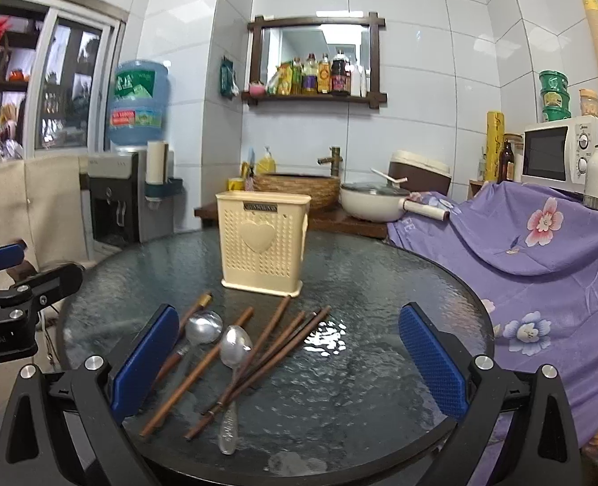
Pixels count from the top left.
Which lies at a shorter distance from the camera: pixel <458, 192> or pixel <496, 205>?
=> Pixel <496, 205>
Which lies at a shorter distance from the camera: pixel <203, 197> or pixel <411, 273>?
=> Pixel <411, 273>
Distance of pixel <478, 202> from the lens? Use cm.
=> 98.7 centimetres
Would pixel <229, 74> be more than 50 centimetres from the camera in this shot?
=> Yes
